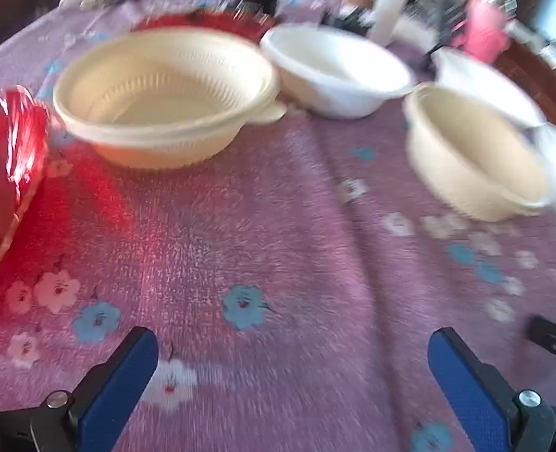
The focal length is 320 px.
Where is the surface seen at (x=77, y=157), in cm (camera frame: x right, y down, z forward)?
(-13.4, -4.6, 18.0)

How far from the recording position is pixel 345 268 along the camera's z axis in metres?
0.17

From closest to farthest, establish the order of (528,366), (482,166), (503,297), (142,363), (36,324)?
(142,363)
(36,324)
(528,366)
(503,297)
(482,166)

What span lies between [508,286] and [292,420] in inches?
7.21

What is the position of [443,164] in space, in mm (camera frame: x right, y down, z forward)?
(114, -44, 200)

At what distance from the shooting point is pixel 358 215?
19.5 cm

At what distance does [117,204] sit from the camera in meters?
0.17

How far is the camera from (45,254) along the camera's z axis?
0.14 metres

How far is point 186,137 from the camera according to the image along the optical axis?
157mm

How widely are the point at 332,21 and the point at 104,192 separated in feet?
0.98

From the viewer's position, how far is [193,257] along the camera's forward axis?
6.22 inches

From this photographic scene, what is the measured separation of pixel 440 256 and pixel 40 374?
0.770 feet

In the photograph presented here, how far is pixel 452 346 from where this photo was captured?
3.39 inches

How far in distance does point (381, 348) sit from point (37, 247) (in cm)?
19.1

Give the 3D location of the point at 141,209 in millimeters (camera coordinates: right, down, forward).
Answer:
(-77, -10, 169)

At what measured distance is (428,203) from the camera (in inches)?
8.61

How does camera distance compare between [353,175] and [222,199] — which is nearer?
[222,199]

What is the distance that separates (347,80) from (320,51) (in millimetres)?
40

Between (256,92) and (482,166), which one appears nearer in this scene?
(256,92)

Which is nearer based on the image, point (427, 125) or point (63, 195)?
point (63, 195)

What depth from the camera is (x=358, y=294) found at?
0.529 ft

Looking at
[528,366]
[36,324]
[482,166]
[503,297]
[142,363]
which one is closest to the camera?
[142,363]

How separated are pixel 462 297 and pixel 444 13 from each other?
0.40 m
